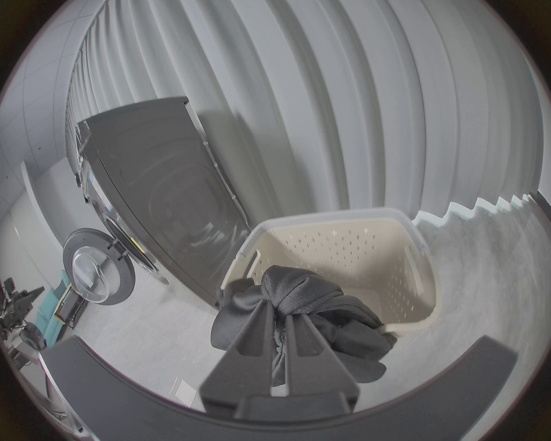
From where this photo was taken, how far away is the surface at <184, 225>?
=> 42.0 centimeters.
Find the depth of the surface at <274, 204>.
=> 79.2 centimeters.
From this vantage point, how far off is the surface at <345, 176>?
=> 63.5 centimeters.
